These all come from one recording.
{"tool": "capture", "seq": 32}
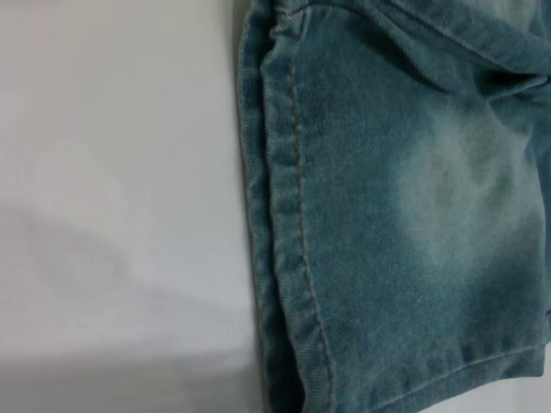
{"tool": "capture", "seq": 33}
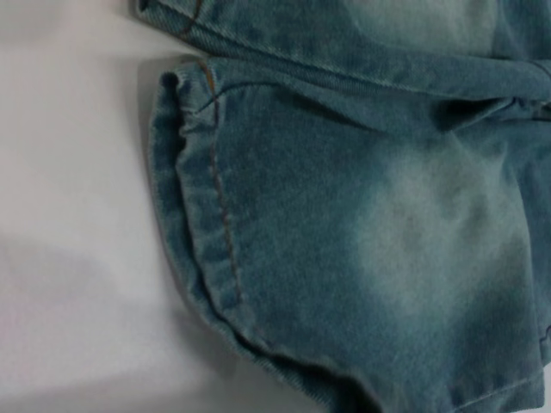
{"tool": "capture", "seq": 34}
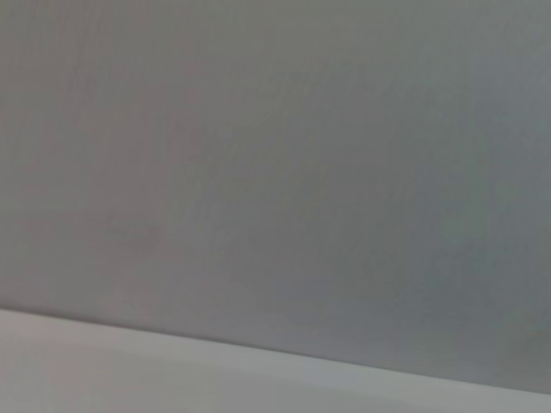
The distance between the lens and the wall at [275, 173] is 29.1 centimeters.
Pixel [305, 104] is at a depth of 26.8 centimeters.
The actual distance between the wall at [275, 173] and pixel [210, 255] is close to 6.9 centimeters.
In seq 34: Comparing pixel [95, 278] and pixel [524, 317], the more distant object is pixel [524, 317].
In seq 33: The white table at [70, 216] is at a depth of 15.5 centimeters.
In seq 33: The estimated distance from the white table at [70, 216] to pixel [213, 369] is 7.3 centimeters.
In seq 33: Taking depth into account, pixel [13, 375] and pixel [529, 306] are 27.5 centimeters apart.
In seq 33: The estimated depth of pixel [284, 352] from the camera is 20.2 centimeters.
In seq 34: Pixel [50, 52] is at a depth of 23.5 centimeters.
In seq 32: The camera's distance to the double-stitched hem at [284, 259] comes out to 19.4 centimeters.
